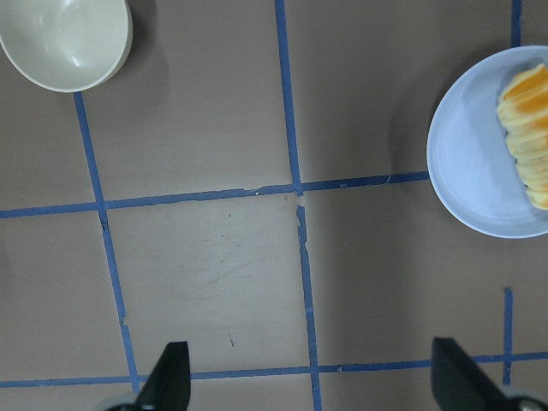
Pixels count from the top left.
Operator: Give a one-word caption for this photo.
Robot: Tabletop
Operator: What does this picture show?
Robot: A tabletop marked with a grid of blue lines holds a white bowl and a pale plate with a bread-like item on it, with dark gripper fingers at the bottom edge.
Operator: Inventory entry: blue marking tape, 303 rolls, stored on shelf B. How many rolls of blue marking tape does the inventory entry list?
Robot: The entry lists 303 rolls of blue marking tape.
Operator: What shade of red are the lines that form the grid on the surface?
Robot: The grid lines are blue, not red.
Operator: Tell which is farther away: the point at (164, 384) or the point at (419, 77).
Robot: point at (419, 77)
Operator: Are the camera and the plate @ (470, 163) more than 22 cm apart?
Robot: Yes
